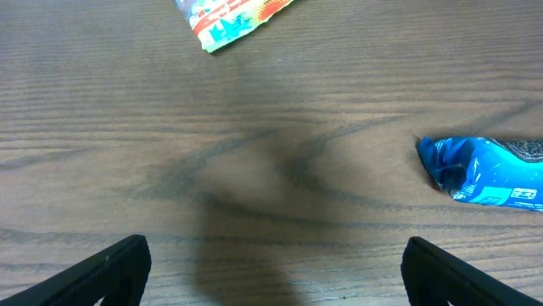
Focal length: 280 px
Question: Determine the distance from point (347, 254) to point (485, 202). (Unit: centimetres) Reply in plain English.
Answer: About 9.2 cm apart.

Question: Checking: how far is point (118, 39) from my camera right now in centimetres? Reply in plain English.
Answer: Close to 25.3 cm.

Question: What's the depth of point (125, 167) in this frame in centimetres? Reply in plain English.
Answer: Looks like 20.9 cm.

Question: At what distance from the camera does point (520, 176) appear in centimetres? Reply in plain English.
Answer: Estimated at 16.1 cm.

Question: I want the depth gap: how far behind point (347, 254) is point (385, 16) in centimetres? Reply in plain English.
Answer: 7.1 cm farther.

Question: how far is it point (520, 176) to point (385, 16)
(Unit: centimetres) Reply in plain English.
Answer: I'd say 17.5 cm.

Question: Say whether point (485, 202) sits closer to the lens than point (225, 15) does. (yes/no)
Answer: yes

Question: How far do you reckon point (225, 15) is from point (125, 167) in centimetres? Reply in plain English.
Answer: Approximately 14.7 cm.

